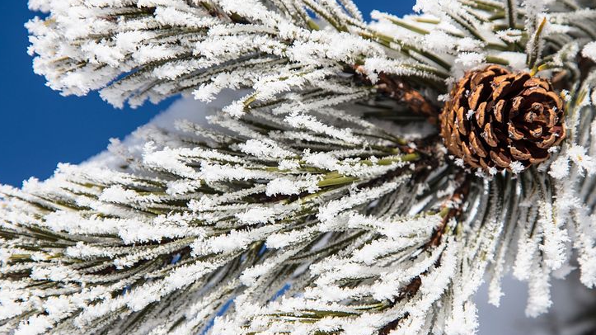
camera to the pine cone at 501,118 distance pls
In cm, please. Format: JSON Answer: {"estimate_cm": 20.8}
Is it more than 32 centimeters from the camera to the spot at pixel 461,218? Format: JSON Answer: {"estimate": false}
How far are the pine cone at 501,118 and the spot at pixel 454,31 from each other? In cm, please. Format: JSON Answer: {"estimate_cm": 3.3}
